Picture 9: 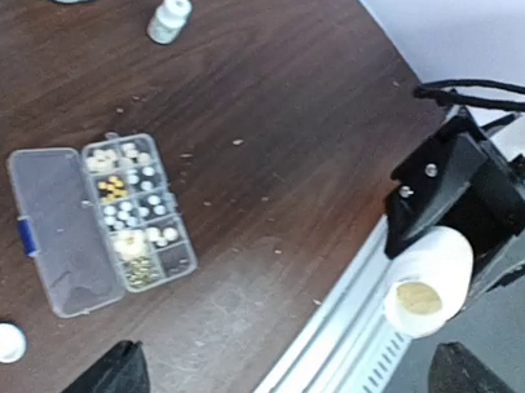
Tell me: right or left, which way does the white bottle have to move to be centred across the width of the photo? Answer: right
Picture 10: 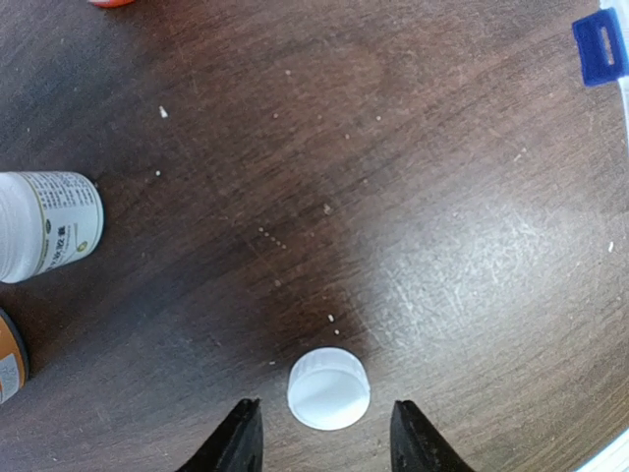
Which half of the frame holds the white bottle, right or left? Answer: left
